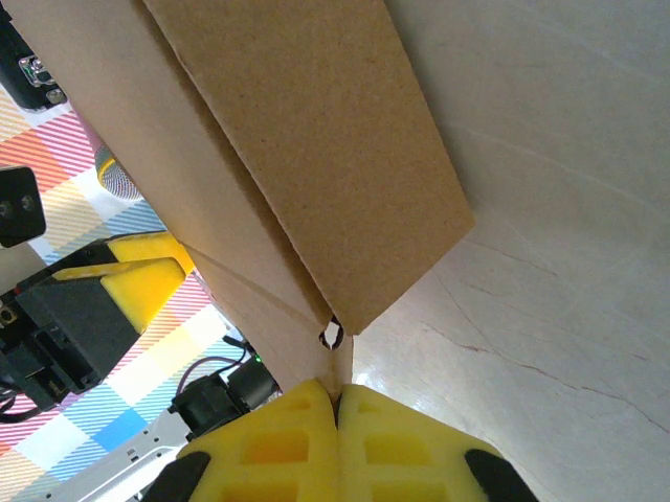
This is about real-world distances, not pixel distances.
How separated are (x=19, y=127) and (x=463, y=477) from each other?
30.20 inches

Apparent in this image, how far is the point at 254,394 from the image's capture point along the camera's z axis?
568 mm

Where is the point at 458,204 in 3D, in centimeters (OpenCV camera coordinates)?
(2.7, -1.0, 8.8)

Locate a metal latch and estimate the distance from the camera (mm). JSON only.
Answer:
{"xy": [31, 71], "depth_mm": 276}

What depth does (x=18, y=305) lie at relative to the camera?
0.704 feet

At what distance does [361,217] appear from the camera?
0.07m

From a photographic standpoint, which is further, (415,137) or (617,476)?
(617,476)

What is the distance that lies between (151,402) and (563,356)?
919 millimetres

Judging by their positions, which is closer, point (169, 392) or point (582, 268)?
point (582, 268)

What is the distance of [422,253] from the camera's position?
0.08 metres

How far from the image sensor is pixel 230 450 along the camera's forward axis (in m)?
0.07

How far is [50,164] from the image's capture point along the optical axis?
64.5 cm

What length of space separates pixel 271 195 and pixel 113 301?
6.90 inches

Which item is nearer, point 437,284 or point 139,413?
point 437,284

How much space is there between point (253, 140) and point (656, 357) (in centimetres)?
8.9

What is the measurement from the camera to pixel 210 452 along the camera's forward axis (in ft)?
0.21

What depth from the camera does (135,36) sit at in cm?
6.4

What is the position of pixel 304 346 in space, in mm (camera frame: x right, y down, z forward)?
(-6, 22, 94)
